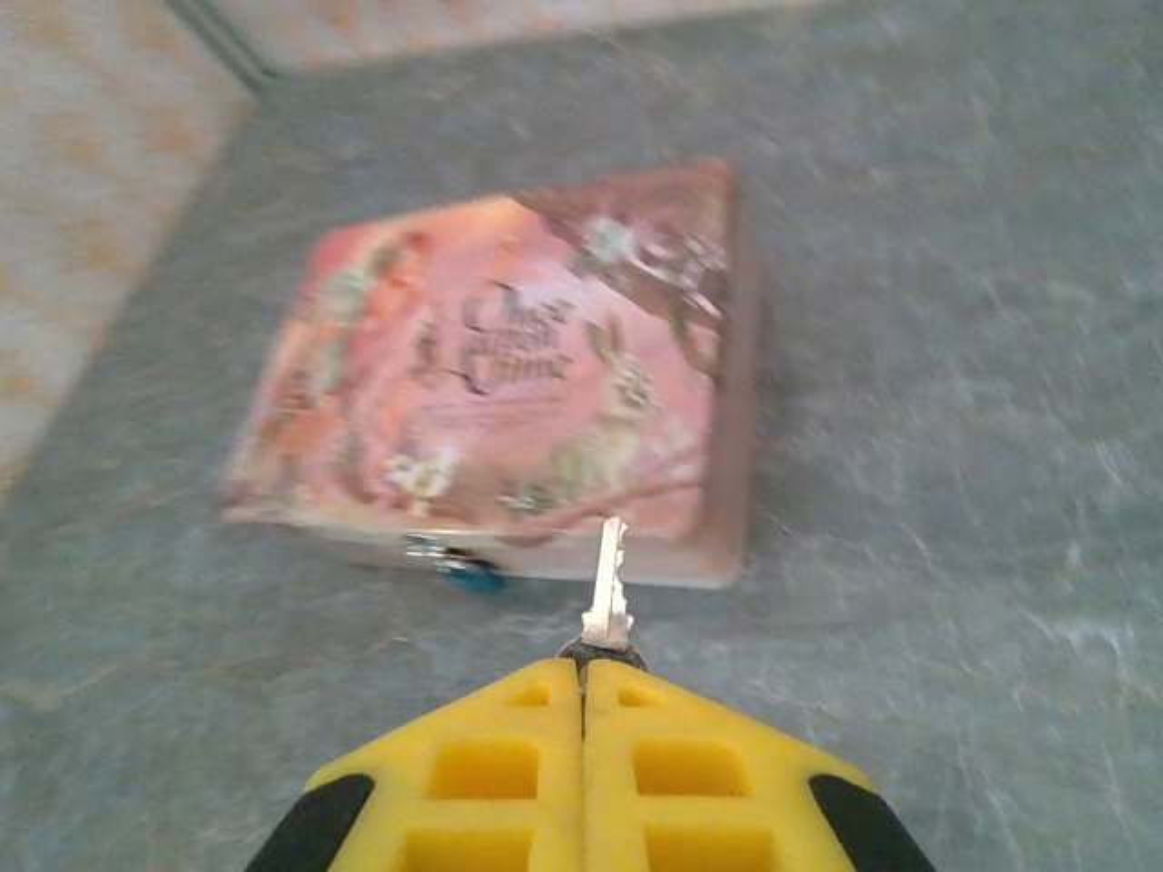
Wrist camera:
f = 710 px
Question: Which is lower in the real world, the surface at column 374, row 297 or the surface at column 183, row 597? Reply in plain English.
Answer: It's the surface at column 183, row 597.

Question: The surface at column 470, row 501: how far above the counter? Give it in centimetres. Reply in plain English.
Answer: Its height is 8.5 centimeters.

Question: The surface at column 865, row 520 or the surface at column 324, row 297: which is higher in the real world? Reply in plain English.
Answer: The surface at column 324, row 297 is higher.

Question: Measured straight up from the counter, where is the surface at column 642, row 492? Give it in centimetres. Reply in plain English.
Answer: It's 8.5 centimeters up.

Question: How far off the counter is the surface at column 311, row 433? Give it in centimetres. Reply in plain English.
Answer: It's 8.6 centimeters up.

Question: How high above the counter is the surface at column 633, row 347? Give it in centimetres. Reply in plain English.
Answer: Its height is 8.5 centimeters.

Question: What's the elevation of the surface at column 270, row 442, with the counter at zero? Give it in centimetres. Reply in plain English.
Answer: Its height is 8.7 centimeters.

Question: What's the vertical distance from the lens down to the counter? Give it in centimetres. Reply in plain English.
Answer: It's 31.5 centimeters up.

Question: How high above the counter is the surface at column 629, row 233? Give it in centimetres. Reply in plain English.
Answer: Its height is 8.5 centimeters.

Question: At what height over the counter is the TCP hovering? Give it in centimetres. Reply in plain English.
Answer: I'd estimate 22.4 centimeters.

